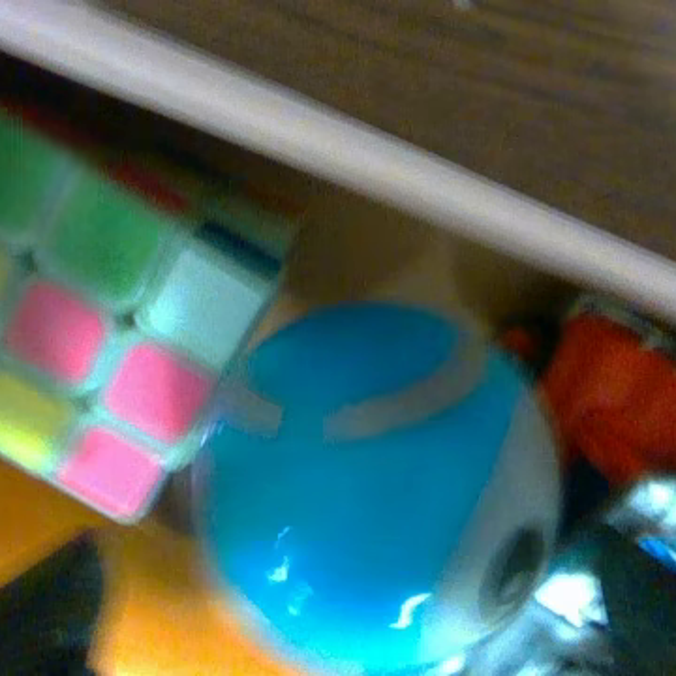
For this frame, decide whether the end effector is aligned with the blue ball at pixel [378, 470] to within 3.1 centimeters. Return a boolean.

True

